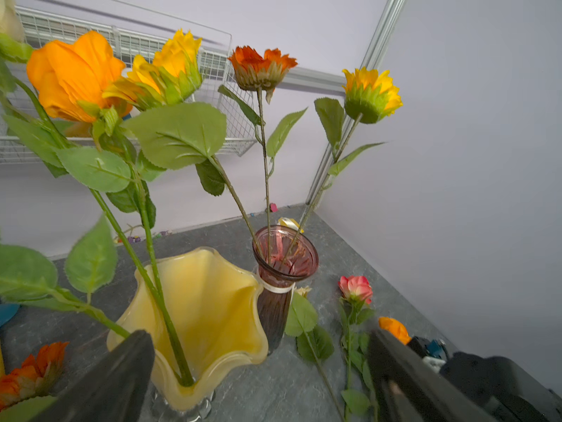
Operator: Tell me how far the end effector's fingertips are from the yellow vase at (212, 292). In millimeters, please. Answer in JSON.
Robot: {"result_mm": 203}
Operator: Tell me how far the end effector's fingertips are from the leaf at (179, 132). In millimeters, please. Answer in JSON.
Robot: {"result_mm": 179}
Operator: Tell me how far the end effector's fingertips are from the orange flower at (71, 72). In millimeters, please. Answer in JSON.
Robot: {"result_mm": 231}
